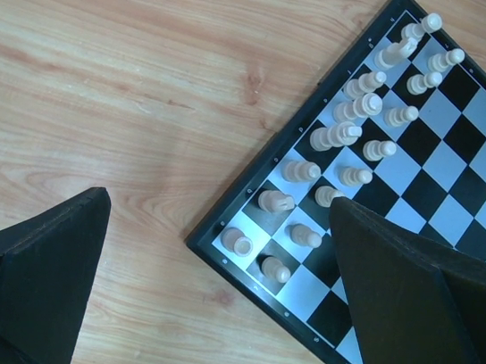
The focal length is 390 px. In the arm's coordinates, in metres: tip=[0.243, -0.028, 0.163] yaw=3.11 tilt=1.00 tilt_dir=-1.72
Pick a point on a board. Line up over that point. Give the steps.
Board: pixel (456, 189)
Where the gripper would land: (184, 200)
Gap right in the picture ≈ 0.228 m
Gap up in the picture ≈ 0.013 m
Picture right, in the arm's axes = (cos(yaw), sin(yaw)) = (cos(3.11), sin(3.11)) = (-1.000, 0.032)
Picture up, in the arm's axes = (-sin(yaw), cos(yaw)) = (-0.032, -1.000)
Move = gap right · picture right + gap up · picture up = 0.228 · (-1.000, 0.032) + 0.013 · (-0.032, -1.000) = (-0.228, -0.006) m
Target = tip + move = (0.243, -0.028) + (-0.228, -0.006) = (0.015, -0.034) m
Length of the move = √((-0.228)² + (-0.006)²) = 0.228 m
Lined up before moving (within 0.02 m)? 0.228 ≥ 0.02, so no
